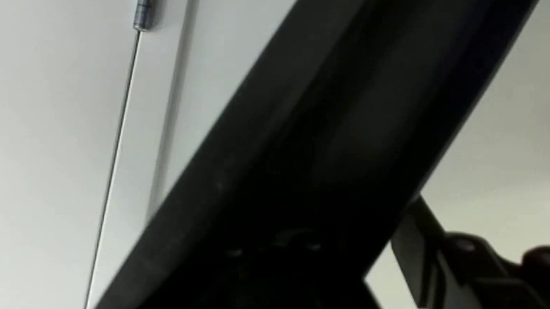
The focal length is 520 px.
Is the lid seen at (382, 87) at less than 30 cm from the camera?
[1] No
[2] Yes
[2]
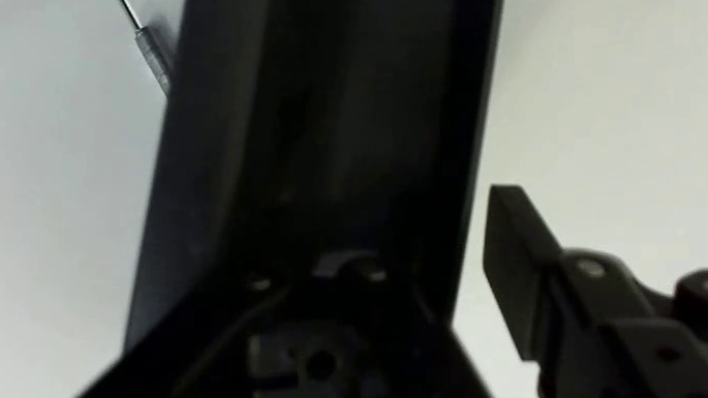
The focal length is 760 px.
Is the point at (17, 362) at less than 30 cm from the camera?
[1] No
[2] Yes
[1]
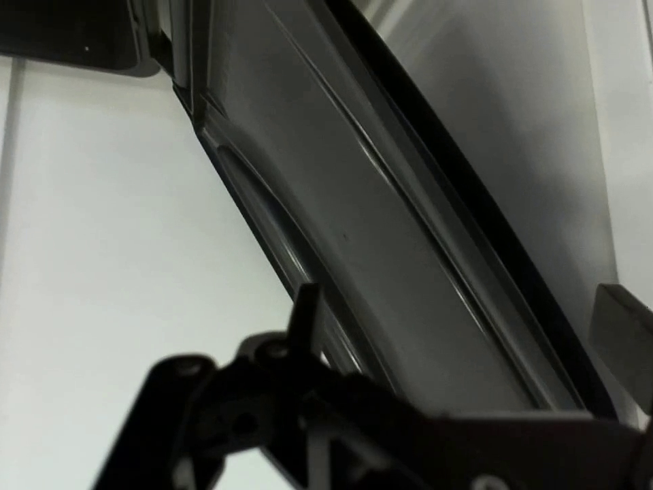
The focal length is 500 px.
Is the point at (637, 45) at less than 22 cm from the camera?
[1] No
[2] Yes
[1]
